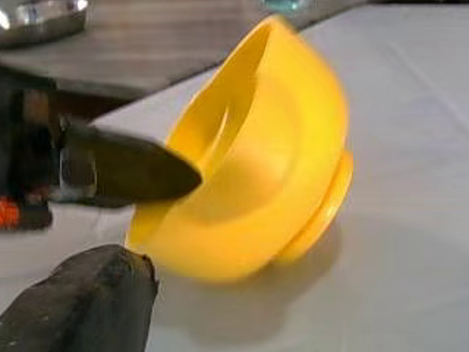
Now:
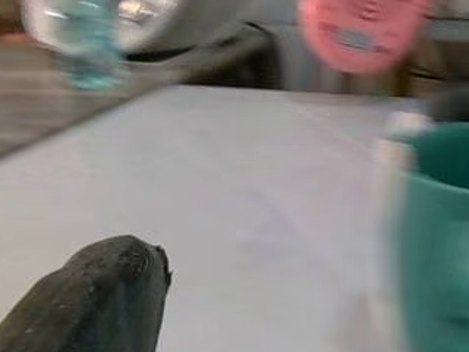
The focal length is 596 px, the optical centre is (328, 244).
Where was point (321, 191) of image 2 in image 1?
out of view
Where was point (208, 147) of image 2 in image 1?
[393, 60]
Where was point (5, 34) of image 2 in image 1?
out of view
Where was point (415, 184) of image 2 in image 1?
out of view
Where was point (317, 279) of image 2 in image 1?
out of view
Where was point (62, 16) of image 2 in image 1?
out of view
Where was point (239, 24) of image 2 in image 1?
out of view
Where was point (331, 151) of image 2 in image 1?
out of view
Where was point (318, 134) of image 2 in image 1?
out of view
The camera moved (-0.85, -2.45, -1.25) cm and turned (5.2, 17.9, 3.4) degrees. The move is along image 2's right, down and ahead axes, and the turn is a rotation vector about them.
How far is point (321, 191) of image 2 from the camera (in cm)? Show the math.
Match in image 1: out of view, so can't triangulate
Depth ≈ 44.4 cm
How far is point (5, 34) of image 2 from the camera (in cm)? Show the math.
Match in image 1: out of view, so can't triangulate
Depth ≈ 105.4 cm
